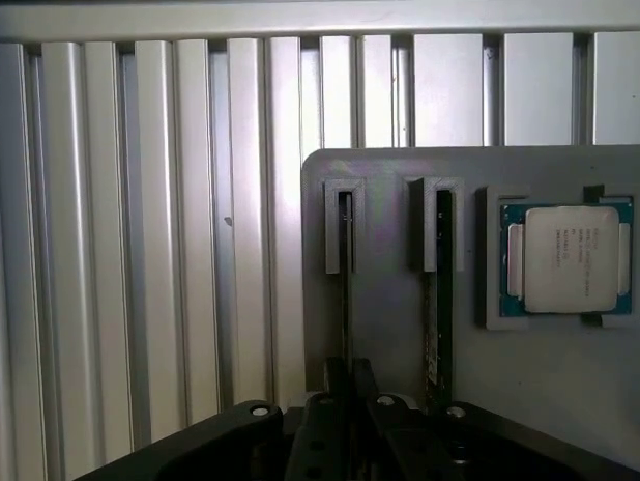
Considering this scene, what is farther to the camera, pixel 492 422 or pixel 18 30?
pixel 18 30

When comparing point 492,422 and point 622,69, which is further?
point 622,69

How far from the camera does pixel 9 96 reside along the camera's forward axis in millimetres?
176

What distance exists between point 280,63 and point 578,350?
0.179 m

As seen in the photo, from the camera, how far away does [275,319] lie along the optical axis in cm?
18.2

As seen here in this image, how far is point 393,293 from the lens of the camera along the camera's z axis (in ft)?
0.564

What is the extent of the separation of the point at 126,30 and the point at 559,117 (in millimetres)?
193

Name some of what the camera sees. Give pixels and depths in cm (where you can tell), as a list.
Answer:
- ram (345, 304)
- grey holder (389, 323): 17.2 cm

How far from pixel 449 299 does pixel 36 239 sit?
0.585 feet

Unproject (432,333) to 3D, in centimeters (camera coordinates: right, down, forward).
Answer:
(4.5, 3.7, 16.2)

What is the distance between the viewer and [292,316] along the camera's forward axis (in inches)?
7.11

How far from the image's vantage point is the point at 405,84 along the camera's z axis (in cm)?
18.0

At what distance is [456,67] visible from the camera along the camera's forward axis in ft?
0.584

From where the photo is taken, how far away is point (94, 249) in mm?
180

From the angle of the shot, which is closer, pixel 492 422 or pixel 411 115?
pixel 492 422

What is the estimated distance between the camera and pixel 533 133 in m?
0.178

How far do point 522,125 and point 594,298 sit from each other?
7.8cm

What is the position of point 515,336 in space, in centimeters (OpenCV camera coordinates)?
(8.3, 4.1, 17.3)
